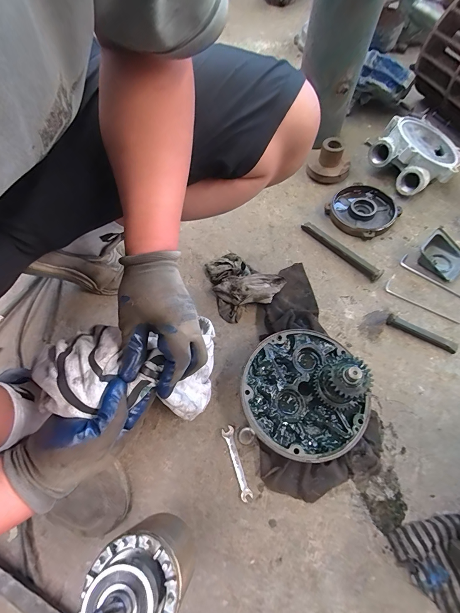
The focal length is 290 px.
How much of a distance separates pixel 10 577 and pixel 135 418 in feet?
1.195

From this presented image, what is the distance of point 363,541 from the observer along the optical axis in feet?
1.442

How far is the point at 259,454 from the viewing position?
491mm

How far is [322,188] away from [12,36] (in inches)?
30.55

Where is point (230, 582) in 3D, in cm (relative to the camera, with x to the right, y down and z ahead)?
(0.1, 40.5, 42.3)

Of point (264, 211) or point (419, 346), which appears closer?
point (419, 346)

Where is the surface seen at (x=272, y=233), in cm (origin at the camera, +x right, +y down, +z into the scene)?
(10.8, -18.3, 72.5)

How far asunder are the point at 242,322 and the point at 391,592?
0.472 meters

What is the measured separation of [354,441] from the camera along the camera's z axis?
463mm

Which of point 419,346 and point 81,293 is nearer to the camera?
point 419,346

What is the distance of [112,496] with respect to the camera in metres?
0.442

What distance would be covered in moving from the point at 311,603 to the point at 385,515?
16.4 centimetres

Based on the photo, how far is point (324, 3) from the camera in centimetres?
72.1

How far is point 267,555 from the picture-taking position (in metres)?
0.436

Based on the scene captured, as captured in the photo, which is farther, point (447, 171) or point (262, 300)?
point (447, 171)

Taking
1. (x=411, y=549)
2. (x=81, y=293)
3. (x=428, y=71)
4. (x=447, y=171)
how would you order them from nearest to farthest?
(x=411, y=549) < (x=81, y=293) < (x=447, y=171) < (x=428, y=71)

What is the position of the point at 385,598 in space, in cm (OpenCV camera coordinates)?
(22.1, 41.5, 40.9)

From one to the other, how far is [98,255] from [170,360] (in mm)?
352

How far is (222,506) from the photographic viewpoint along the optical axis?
18.31 inches

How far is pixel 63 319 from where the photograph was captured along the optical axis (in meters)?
0.633

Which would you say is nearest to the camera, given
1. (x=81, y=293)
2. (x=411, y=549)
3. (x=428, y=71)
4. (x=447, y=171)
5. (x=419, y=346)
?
(x=411, y=549)

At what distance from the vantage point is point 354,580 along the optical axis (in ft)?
1.373

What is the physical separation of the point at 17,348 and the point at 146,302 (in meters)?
0.486
